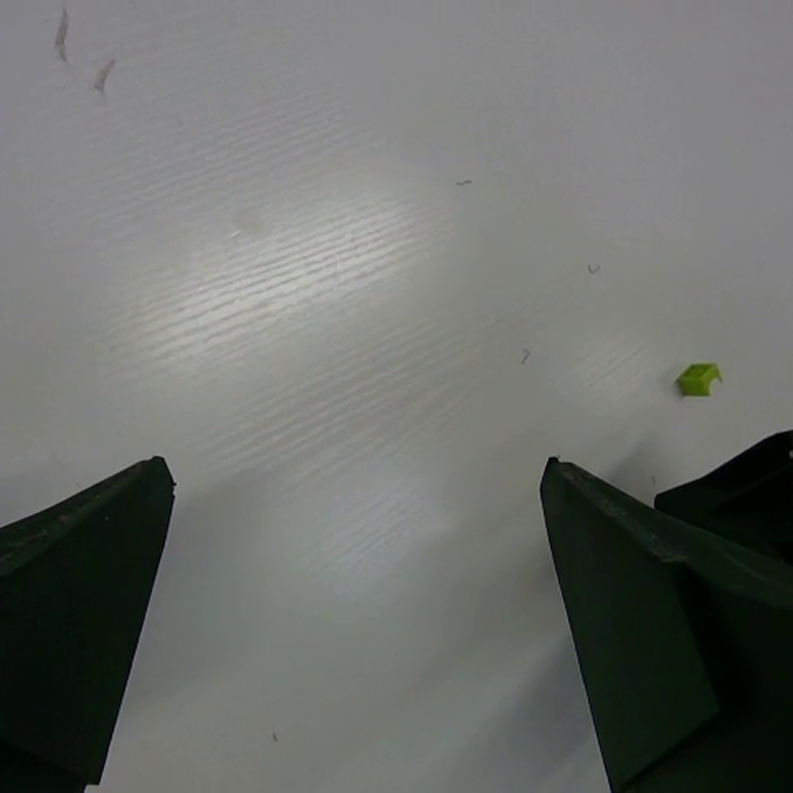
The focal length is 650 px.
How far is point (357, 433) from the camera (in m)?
0.28
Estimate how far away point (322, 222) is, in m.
0.27
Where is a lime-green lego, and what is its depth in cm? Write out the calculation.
Location: (698, 379)
Edge pixels: (678, 379), (721, 379)
Size in pixels = 721 − 678 = 43 px
Real size ≈ 2.4 cm
Distance = focal length × real size ÷ size in pixels = 650 × 2.4 ÷ 43 = 36.3 cm
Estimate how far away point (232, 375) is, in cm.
25.0
